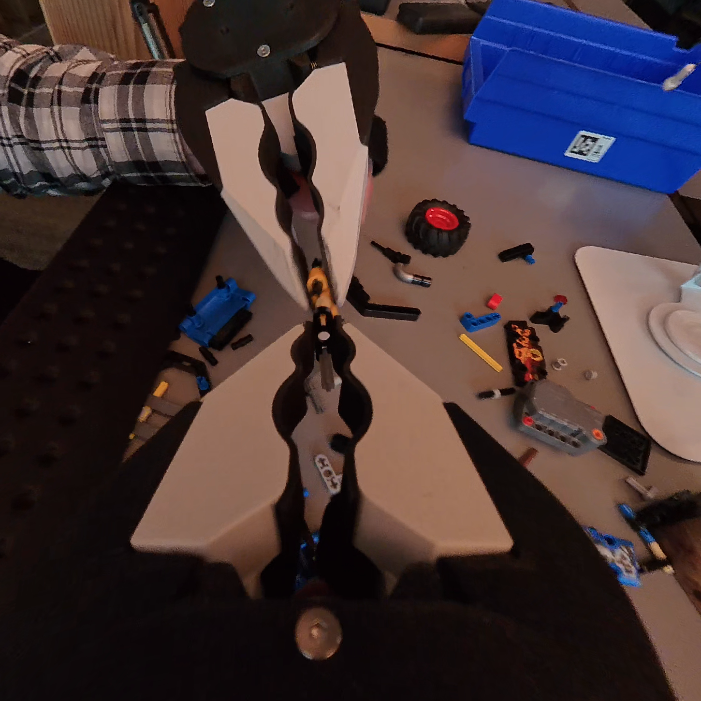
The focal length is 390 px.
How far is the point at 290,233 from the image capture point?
0.16 m

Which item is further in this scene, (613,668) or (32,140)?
(32,140)

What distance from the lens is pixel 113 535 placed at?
0.199 ft

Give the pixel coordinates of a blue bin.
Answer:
[587,101]

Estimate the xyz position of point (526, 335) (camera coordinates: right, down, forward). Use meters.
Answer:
(0.136, -0.011, 0.320)

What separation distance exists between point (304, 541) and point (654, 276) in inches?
16.53

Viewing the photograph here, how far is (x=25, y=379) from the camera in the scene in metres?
0.20

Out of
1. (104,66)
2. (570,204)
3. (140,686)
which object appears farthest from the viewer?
(570,204)

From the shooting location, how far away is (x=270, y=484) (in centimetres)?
7.2

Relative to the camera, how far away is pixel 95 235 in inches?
10.69

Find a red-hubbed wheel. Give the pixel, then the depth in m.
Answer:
(436, 226), 0.351 m

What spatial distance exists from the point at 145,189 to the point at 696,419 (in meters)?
0.46

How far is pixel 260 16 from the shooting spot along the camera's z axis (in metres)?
0.17

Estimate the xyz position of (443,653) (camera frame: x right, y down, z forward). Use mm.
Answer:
(11, 37, 47)

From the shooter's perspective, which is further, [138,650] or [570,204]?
[570,204]

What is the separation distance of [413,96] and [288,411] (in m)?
0.60

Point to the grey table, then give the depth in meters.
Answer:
[537,211], 0.448 meters

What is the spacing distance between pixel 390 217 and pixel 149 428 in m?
0.29

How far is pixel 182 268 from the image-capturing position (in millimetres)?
271

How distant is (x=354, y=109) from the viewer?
6.46 inches
